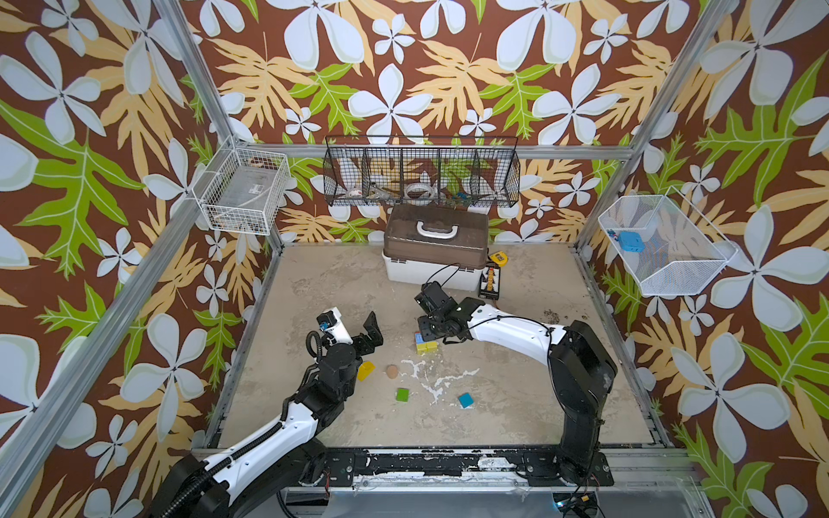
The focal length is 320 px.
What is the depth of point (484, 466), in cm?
76.4
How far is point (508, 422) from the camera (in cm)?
82.5
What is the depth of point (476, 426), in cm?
82.5
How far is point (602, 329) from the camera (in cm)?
100.6
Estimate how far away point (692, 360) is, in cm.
75.7
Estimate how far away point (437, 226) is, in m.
0.981
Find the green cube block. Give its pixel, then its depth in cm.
(402, 394), 86.8 cm
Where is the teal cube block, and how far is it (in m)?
(466, 400), 0.859 m
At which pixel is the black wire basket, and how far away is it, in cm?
(403, 171), 98.5 cm
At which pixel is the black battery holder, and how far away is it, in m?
(490, 279), 1.103 m
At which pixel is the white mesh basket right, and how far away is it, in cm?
(682, 252), 79.2 cm
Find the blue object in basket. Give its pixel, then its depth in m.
(631, 241), 0.870 m
